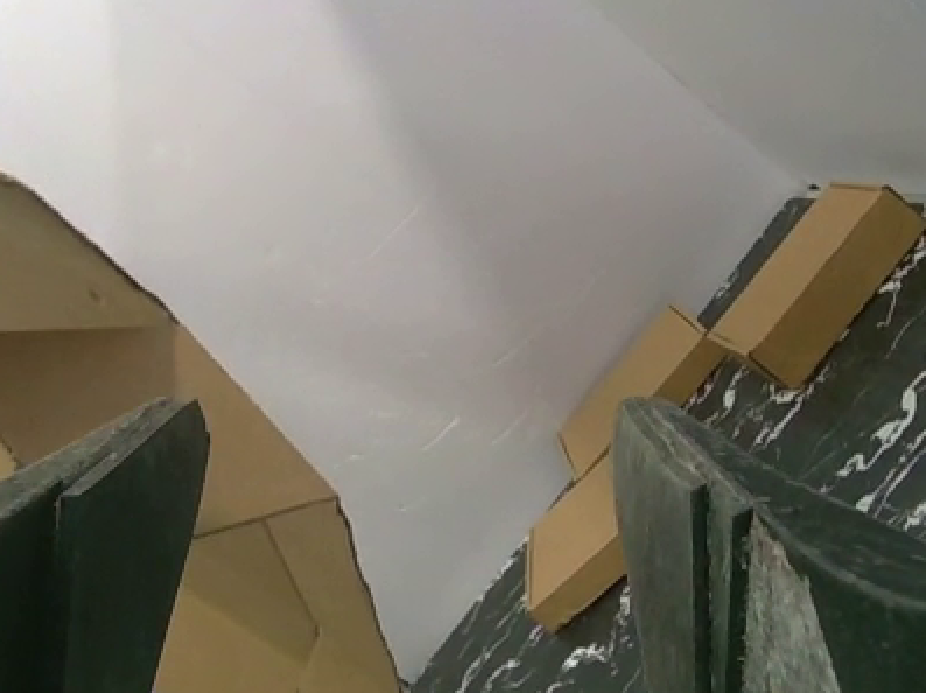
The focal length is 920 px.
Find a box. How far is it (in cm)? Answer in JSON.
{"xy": [845, 246], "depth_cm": 75.5}
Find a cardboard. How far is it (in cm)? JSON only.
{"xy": [577, 561], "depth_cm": 82.7}
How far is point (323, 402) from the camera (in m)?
1.023
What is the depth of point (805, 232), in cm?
82.1
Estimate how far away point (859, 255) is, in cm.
75.6
